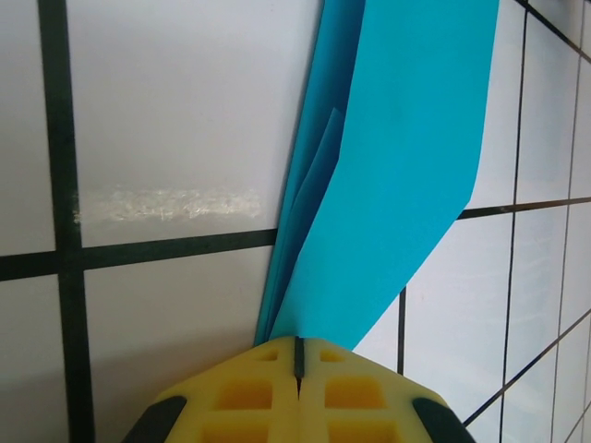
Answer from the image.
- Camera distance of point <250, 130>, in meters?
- It's 0.084 m away.
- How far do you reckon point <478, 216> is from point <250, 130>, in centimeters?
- They're about 12.3 cm apart.
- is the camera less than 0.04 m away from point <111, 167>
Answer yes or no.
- No
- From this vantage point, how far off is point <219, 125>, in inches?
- I'd estimate 3.1 in.
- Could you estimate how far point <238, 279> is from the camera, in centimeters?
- That's 8.5 cm.
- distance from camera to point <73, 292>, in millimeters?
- Roughly 63 mm.
